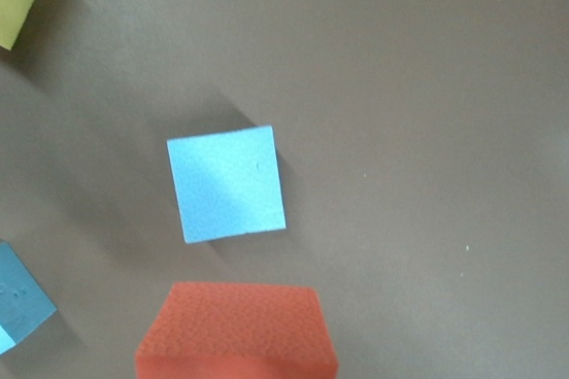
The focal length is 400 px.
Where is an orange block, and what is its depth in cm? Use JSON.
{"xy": [237, 360], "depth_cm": 11.4}
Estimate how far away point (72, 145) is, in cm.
27.4
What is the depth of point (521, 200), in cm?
30.6
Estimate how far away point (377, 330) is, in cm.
31.8
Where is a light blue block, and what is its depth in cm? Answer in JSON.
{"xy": [226, 178], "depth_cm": 22.6}
